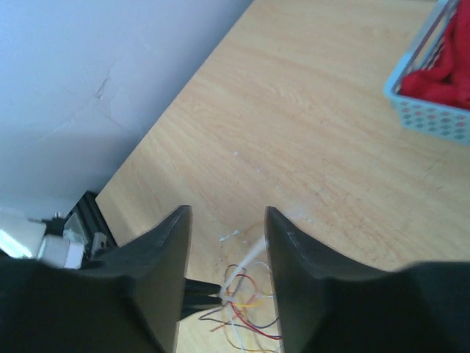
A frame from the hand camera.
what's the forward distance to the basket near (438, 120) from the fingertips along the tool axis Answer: approx. 185 millimeters
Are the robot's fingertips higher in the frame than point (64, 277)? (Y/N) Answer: Y
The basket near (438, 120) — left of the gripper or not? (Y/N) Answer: N
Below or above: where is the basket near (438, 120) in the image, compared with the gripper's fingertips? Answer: above
